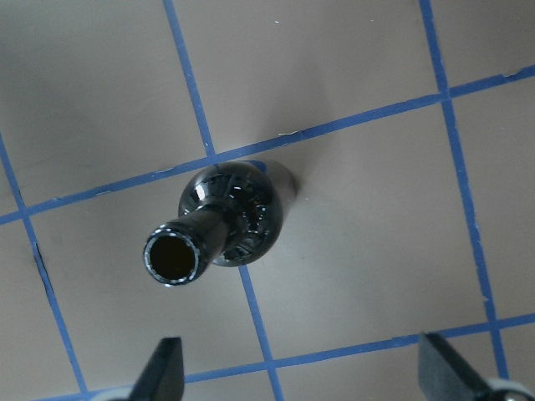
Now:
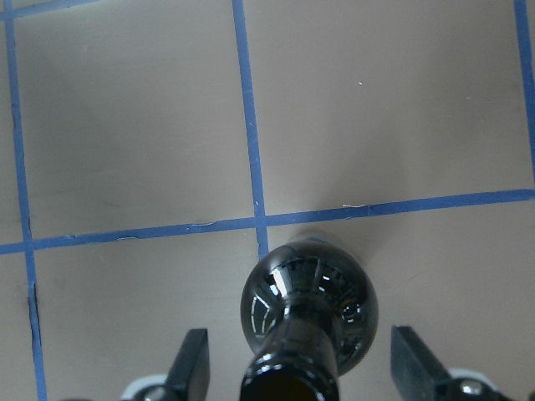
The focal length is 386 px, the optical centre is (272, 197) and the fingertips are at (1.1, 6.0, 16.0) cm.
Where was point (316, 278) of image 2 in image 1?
[228, 188]
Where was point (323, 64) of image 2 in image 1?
[241, 10]
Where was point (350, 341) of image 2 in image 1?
[261, 229]
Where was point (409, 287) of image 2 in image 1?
[344, 195]
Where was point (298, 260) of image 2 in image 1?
[218, 175]
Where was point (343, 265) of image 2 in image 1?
[254, 178]
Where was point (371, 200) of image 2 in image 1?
[302, 125]
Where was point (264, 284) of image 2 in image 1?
[190, 199]
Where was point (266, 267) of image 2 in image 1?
[192, 185]
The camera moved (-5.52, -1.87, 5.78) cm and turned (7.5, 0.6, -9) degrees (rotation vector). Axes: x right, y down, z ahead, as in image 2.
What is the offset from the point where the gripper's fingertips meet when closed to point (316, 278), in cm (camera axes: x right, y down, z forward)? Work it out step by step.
Match in image 1: (228, 188)
Lens distortion: small
With the camera's turn undone = (228, 188) rotated by (-7.5, -0.6, 9) degrees = (222, 231)
Parallax in x = 222 - 316 = -94 px
Pixels from centre = 222 - 272 = -50 px
Depth = (focal length * move right - pixels from centre * move ahead) / parallax = (386 * (-5.52) - (-50) * 5.78) / (-94) = (-2130.72 - (-289)) / (-94) = -1841.72 / (-94) = 19.6 cm
Right of the camera = (x - centre x) * depth / focal length = (316 - 272) * 19.6 / 386 = 2.2 cm
Down from the camera = (y - centre y) * depth / focal length = (278 - 197) * 19.6 / 386 = 4.1 cm
Offset = (right, down, depth) - fingertips = (2.2, 4.1, 19.6) - (1.1, 6.0, 16.0) = (1.1, -1.9, 3.6) cm
Between the fingers? no
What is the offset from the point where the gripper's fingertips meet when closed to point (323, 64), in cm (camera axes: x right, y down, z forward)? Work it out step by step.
Match in image 1: (241, 10)
Lens distortion: small
With the camera's turn undone = (241, 10) rotated by (-7.5, -0.6, 9) degrees = (263, 66)
Parallax in x = 263 - 323 = -60 px
Pixels from centre = 263 - 272 = -9 px
Depth = (focal length * move right - pixels from centre * move ahead) / parallax = (386 * (-5.52) - (-9) * 5.78) / (-60) = (-2130.72 - (-52.02)) / (-60) = -2078.7 / (-60) = 34.6 cm
Right of the camera = (x - centre x) * depth / focal length = (323 - 272) * 34.6 / 386 = 4.6 cm
Down from the camera = (y - centre y) * depth / focal length = (64 - 197) * 34.6 / 386 = -11.9 cm
Offset = (right, down, depth) - fingertips = (4.6, -11.9, 34.6) - (1.1, 6.0, 16.0) = (3.5, -17.9, 18.6) cm
Between the fingers? no
